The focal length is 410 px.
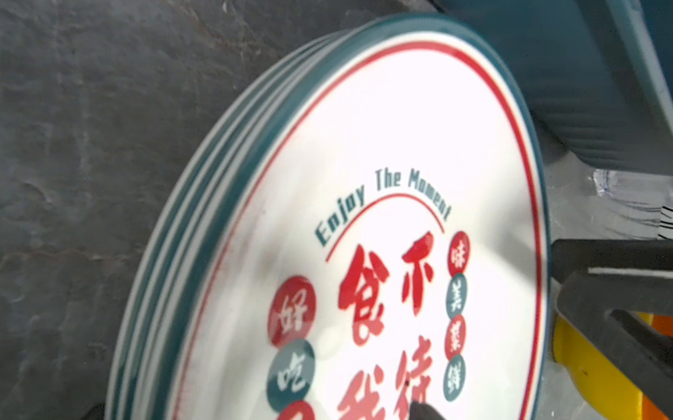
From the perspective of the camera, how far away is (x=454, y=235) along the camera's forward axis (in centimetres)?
17.7

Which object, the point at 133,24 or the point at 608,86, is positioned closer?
the point at 133,24

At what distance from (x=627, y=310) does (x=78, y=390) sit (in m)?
0.184

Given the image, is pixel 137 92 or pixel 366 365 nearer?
pixel 137 92

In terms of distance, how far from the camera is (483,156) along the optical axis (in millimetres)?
175

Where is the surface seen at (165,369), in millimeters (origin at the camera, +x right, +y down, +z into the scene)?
(-30, 26, 70)

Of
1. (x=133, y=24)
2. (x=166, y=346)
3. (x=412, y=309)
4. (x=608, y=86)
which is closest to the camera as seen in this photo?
(x=166, y=346)

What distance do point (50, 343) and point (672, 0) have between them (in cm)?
47.5

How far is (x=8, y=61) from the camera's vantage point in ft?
0.253

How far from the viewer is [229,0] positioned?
117mm

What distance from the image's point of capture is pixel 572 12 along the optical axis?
15.9cm

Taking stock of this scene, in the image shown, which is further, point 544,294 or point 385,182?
point 544,294

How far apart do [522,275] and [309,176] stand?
0.147m

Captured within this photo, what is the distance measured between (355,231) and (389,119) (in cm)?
3.3

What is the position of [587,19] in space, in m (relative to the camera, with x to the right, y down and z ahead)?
(0.087, -0.064, 0.160)

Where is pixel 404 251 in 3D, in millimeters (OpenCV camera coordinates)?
(23, 14, 156)

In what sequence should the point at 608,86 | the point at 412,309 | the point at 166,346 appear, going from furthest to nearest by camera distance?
1. the point at 608,86
2. the point at 412,309
3. the point at 166,346

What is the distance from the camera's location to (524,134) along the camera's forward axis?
0.184 meters

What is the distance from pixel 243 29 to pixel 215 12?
0.035 feet

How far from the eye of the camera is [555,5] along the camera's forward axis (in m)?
0.159

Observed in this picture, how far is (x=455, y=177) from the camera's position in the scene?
0.550ft

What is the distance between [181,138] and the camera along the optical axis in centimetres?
11.0

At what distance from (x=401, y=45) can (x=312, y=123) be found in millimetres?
38
